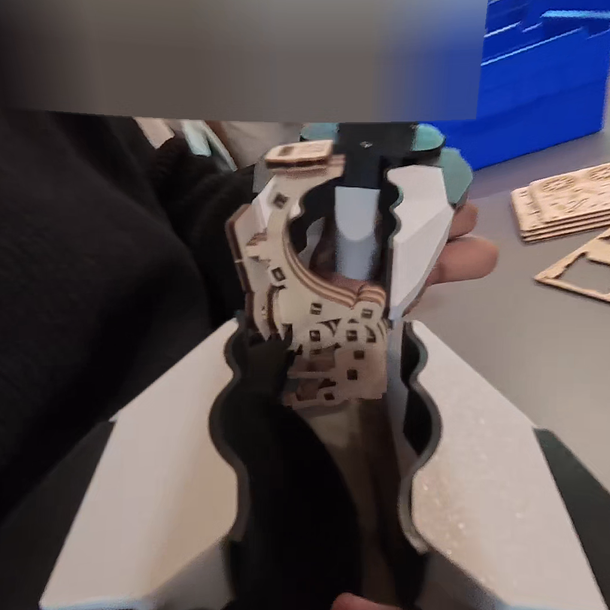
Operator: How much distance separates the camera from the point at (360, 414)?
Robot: 281 mm
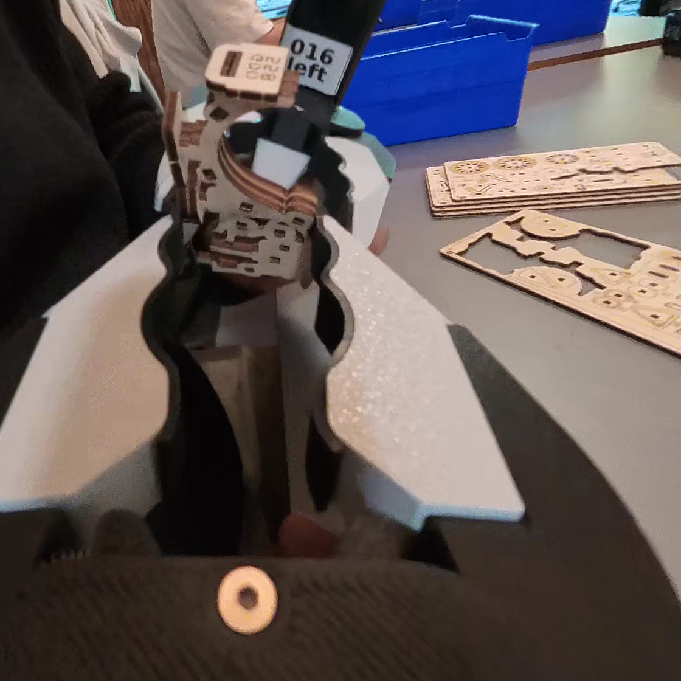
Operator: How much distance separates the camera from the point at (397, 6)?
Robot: 1449 mm
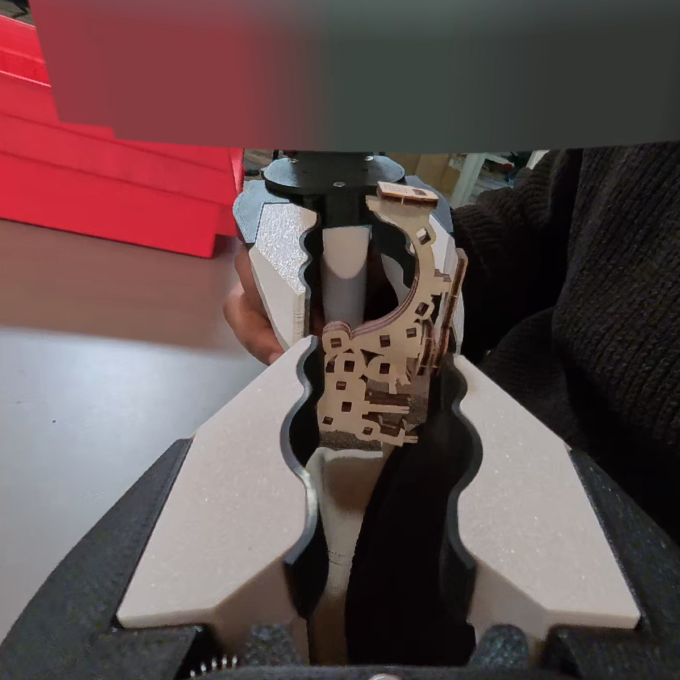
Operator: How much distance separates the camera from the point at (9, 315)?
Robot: 295 mm
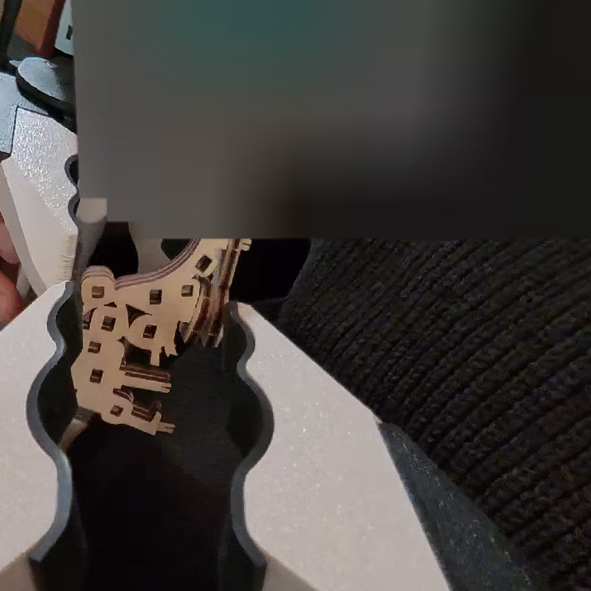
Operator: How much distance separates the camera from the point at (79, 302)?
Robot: 133 mm
